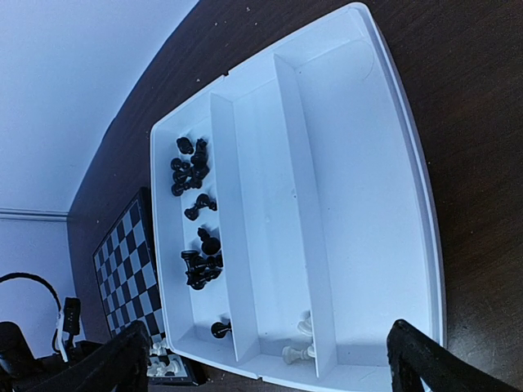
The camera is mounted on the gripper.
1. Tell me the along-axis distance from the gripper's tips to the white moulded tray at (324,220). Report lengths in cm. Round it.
~12 cm
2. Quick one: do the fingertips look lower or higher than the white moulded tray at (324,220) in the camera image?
lower
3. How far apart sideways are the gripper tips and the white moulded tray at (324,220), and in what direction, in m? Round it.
right by 0.04 m
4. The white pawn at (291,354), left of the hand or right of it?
right
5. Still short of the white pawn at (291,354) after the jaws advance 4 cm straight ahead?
yes
